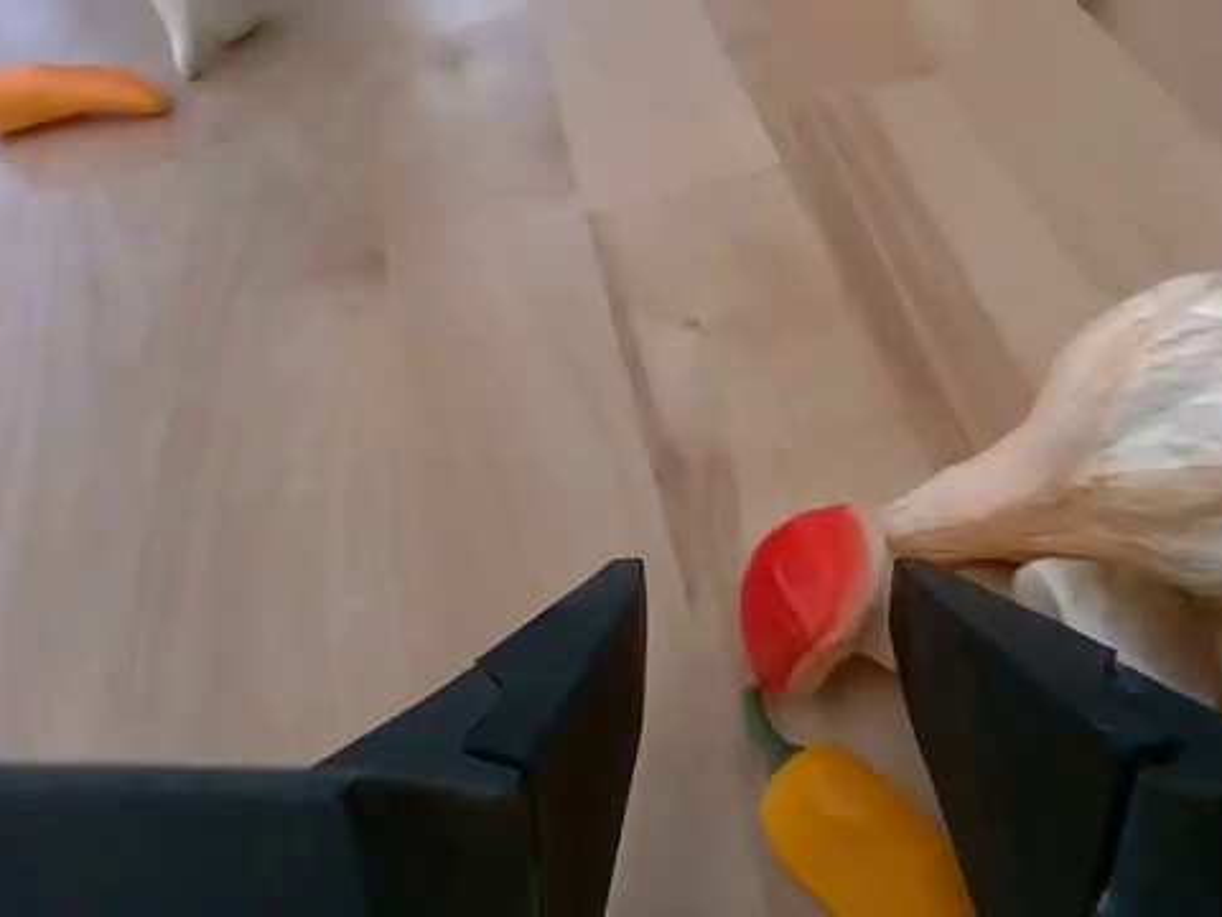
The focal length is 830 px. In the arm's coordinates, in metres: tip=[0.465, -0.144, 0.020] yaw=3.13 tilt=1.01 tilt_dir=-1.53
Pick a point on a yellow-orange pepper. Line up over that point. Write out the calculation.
Yellow-orange pepper: at (856, 829)
Where the gripper would land: (772, 619)
Error right in the image ≈ 0.009 m
Error up in the image ≈ -0.025 m
Image right, in the arm's axes = (cos(yaw), sin(yaw)) = (cos(3.13), sin(3.13)) = (-1.000, 0.012)
Image up, in the arm's axes = (-sin(yaw), cos(yaw)) = (-0.012, -1.000)
Move = error right · image right + error up · image up = 0.009 · (-1.000, 0.012) + (-0.025) · (-0.012, -1.000) = (-0.009, 0.025) m
New position = tip + move = (0.465, -0.144) + (-0.009, 0.025) = (0.456, -0.119) m
Length of the move = √((-0.009)² + 0.025²) = 0.027 m
Lined up already (within 0.02 m)? 0.027 ≥ 0.02, so no
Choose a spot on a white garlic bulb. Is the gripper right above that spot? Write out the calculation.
White garlic bulb: at (1200, 472)
Where the gripper would land: (772, 619)
Error right in the image ≈ 0.053 m
Error up in the image ≈ 0.009 m
Image right, in the arm's axes = (cos(yaw), sin(yaw)) = (cos(3.13), sin(3.13)) = (-1.000, 0.012)
Image up, in the arm's axes = (-sin(yaw), cos(yaw)) = (-0.012, -1.000)
Move = error right · image right + error up · image up = 0.053 · (-1.000, 0.012) + 0.009 · (-0.012, -1.000) = (-0.053, -0.008) m
New position = tip + move = (0.465, -0.144) + (-0.053, -0.008) = (0.412, -0.152) m
Length of the move = √((-0.053)² + (-0.008)²) = 0.054 m
Lined up (within 0.02 m)? 0.054 ≥ 0.02, so no
